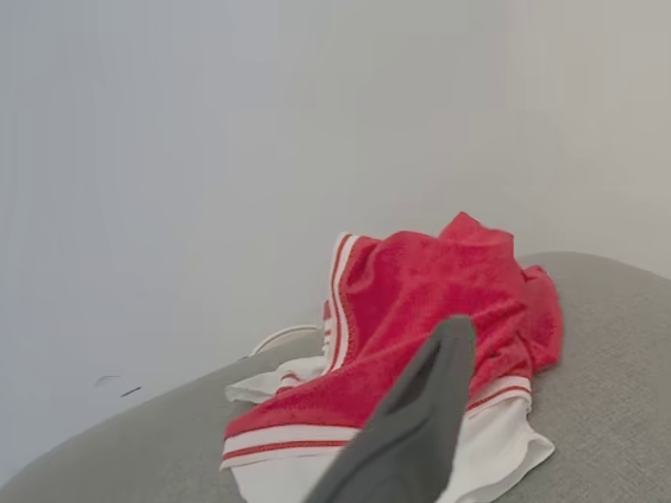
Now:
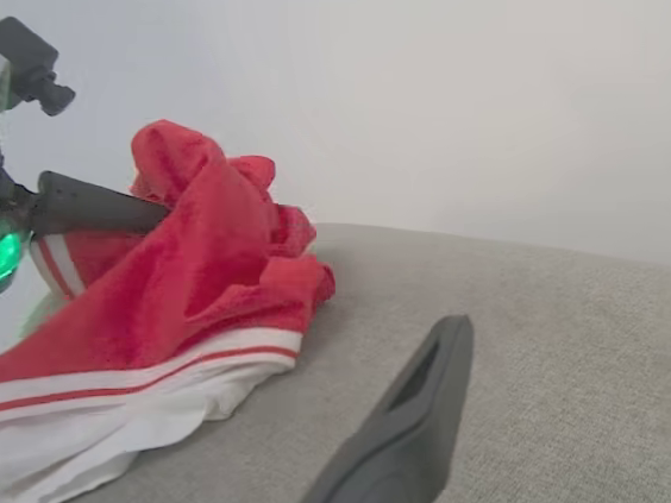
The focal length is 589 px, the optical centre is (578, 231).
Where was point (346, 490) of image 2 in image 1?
on the gripper
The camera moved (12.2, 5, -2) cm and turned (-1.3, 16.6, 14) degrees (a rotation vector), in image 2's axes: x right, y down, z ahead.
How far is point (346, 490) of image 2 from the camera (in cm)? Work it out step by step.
Same point in image 1: it moves with the camera, so can't triangulate
Depth by eye ≈ 7.5 cm
